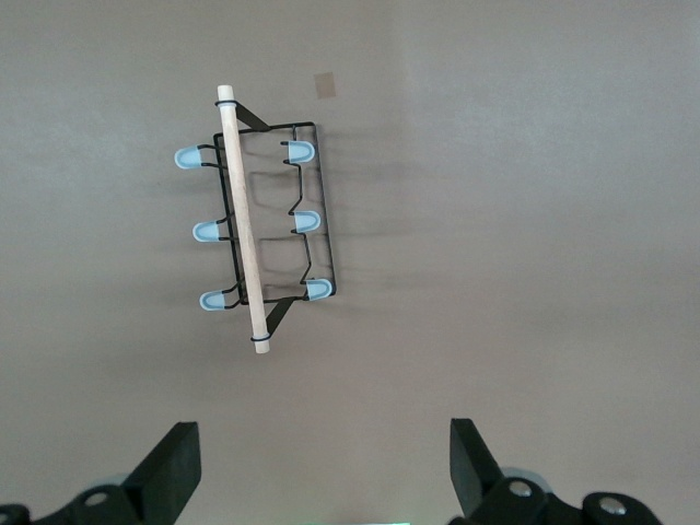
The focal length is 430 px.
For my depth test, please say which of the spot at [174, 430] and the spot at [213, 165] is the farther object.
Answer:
the spot at [213, 165]
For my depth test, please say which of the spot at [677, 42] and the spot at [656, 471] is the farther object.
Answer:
the spot at [656, 471]
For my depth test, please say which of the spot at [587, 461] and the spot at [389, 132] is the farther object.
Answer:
the spot at [587, 461]
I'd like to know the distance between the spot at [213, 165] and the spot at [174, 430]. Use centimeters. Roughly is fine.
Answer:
45 cm
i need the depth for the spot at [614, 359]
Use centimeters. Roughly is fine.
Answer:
60 cm
